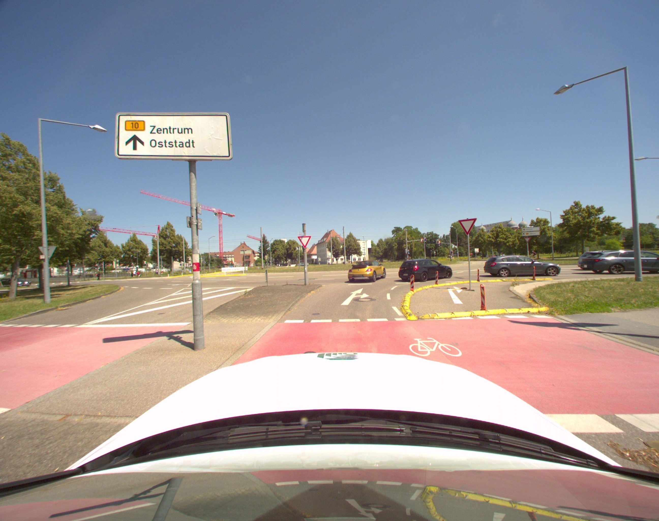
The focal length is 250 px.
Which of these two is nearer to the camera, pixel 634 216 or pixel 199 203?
pixel 199 203

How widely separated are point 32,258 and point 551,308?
32.0m

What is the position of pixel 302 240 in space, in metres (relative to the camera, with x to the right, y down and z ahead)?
(-1.90, -1.11, 14.73)

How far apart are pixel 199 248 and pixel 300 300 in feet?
17.3

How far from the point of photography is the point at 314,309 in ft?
24.8

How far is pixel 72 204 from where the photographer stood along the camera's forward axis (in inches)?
851

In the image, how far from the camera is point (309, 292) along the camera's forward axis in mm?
11550

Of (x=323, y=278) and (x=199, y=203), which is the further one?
(x=323, y=278)

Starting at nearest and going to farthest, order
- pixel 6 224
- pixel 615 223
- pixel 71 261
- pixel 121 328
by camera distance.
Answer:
pixel 121 328 → pixel 6 224 → pixel 71 261 → pixel 615 223

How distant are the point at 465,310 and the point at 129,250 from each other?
292ft

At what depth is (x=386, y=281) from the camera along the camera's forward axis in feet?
52.1

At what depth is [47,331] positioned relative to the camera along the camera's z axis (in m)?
6.76

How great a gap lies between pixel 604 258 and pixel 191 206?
22.1 metres

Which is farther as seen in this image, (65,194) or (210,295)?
(65,194)

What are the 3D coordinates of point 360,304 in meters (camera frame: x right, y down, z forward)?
(0.89, 1.52, 8.42)

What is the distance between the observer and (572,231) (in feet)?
151

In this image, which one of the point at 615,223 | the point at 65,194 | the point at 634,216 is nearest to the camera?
the point at 634,216

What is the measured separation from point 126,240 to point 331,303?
281 feet

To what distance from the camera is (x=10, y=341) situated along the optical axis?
5.91 m

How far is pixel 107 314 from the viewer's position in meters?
9.12

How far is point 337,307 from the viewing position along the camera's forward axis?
7851 mm

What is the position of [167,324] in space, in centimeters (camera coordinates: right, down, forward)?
(-447, 174, 663)

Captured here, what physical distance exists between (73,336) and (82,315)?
4.63 meters
